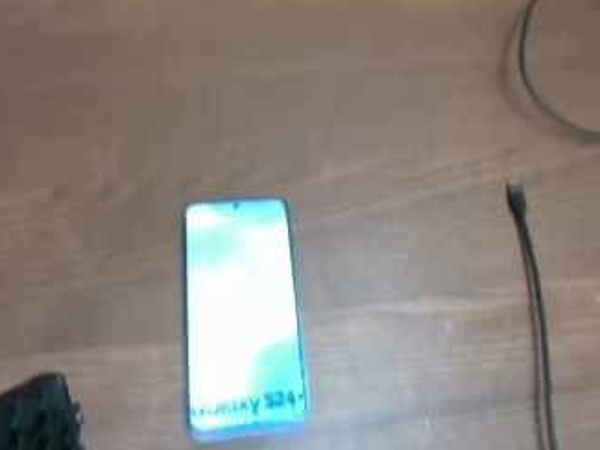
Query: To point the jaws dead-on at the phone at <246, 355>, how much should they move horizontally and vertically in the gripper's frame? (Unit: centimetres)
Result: 7.7 centimetres left, 19.3 centimetres down
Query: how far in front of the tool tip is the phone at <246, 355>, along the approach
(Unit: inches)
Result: 9.3 inches
